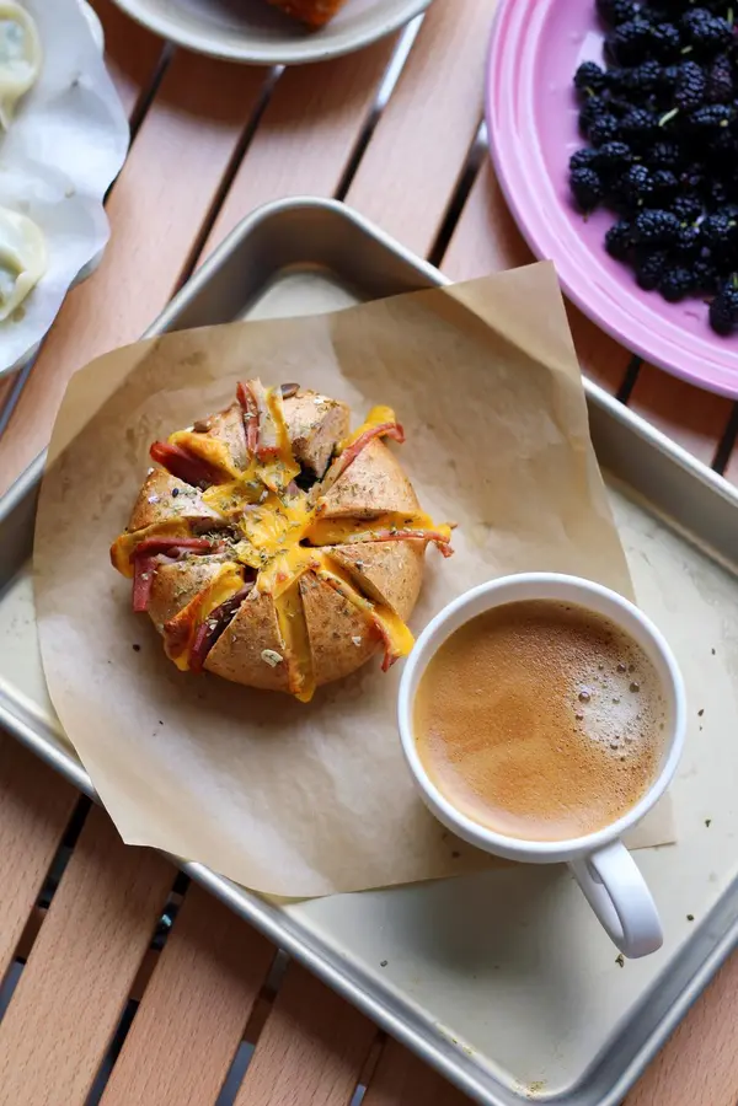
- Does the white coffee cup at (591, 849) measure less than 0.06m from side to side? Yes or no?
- no
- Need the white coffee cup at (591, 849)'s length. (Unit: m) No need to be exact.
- I'd put the white coffee cup at (591, 849) at 0.12m.
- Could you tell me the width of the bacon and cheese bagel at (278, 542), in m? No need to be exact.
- 0.10m
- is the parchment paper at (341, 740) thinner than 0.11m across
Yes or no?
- no
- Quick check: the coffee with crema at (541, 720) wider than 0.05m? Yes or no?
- yes
